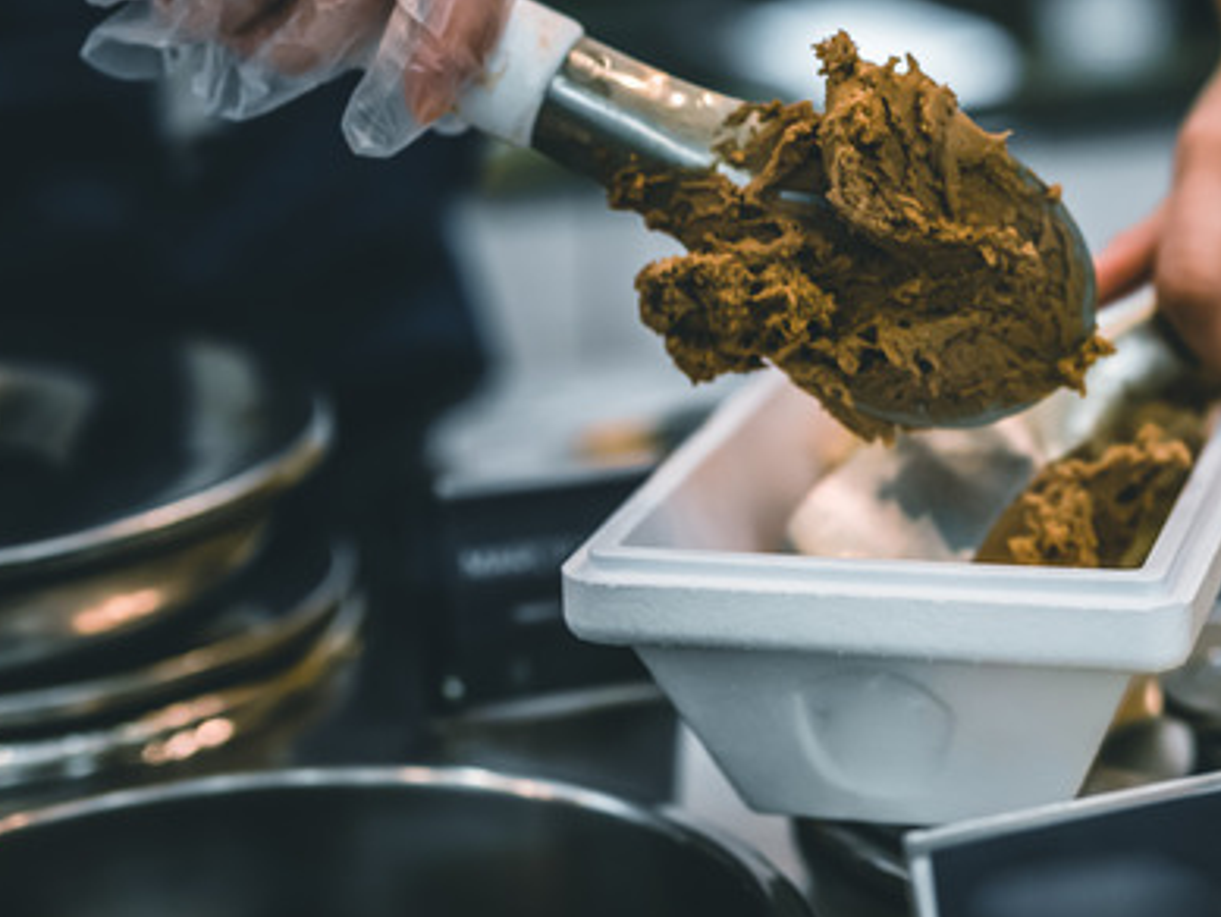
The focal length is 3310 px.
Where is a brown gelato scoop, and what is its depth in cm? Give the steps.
Pixel: (871, 259)
Endpoints: (613, 189), (1090, 309)
Apparent size = sqrt((1090 - 613)^2 + (309 - 189)^2) = 492 px
Physical size: about 10.9 cm
Depth = focal length * physical size / apparent size = 3310 * 10.9 / 492 = 73.3 cm
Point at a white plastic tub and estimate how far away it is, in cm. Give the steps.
Pixel: (896, 626)
Endpoints: (575, 632), (1203, 613)
Apparent size = sqrt((1203 - 575)^2 + (632 - 613)^2) = 628 px
Physical size: about 13.2 cm
Depth = focal length * physical size / apparent size = 3310 * 13.2 / 628 = 69.6 cm
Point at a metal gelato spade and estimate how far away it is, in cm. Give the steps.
Pixel: (688, 136)
Endpoints: (494, 54), (1084, 337)
Apparent size = sqrt((1084 - 494)^2 + (337 - 54)^2) = 654 px
Physical size: about 14.4 cm
Depth = focal length * physical size / apparent size = 3310 * 14.4 / 654 = 72.9 cm
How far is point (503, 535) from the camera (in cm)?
83.6
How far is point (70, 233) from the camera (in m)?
1.115
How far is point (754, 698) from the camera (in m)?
0.704
